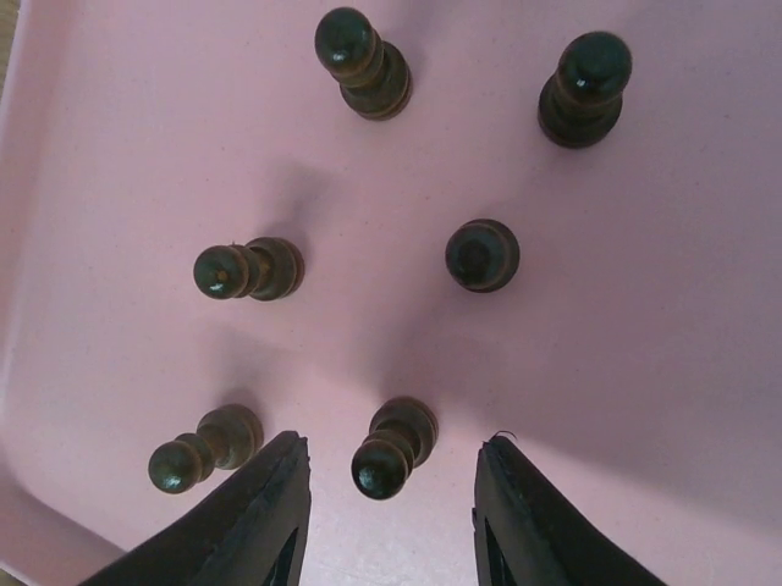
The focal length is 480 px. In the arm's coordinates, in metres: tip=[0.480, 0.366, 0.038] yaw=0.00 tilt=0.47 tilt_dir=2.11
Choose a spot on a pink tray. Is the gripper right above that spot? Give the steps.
Pink tray: pixel (175, 128)
Spot straight below the gripper: (396, 461)
Offset right in the image: about -0.064 m
Offset up in the image: about 0.074 m
Image right, in the arm's axes = (cos(yaw), sin(yaw)) = (cos(0.00), sin(0.00)) = (1.000, 0.000)
Image up, in the arm's axes = (-sin(yaw), cos(yaw)) = (0.000, 1.000)
Move = offset right * image right + offset up * image up = -0.064 * (1.000, 0.000) + 0.074 * (0.000, 1.000) = (-0.064, 0.074) m
New position = tip + move = (0.480, 0.366) + (-0.064, 0.074) = (0.416, 0.440) m
Distance to move = sqrt((-0.064)^2 + 0.074^2) = 0.098 m
Lined up (within 0.02 m)? 0.098 >= 0.02, so no
